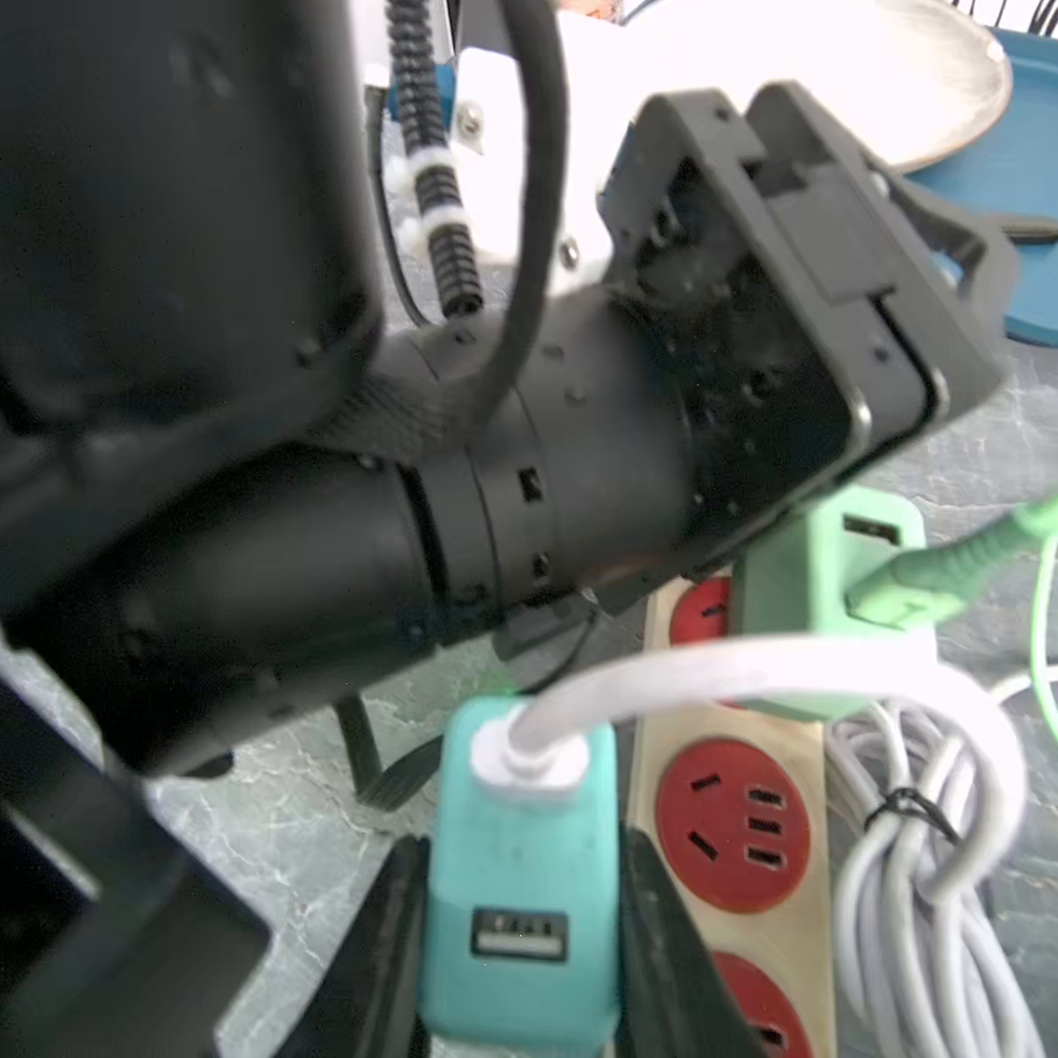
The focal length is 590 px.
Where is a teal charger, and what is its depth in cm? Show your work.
Location: (521, 912)
Edge pixels: (430, 866), (618, 881)
Apparent size = sqrt((618 - 430)^2 + (881 - 866)^2) = 189 px
Physical size ≈ 2.4 cm
Depth = focal length * physical size / apparent size = 590 * 2.4 / 189 = 7.5 cm
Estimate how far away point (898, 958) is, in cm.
14.0
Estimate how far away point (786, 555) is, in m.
0.131
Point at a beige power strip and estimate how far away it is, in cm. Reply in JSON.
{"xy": [779, 938], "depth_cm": 13.5}
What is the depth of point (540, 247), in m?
0.064
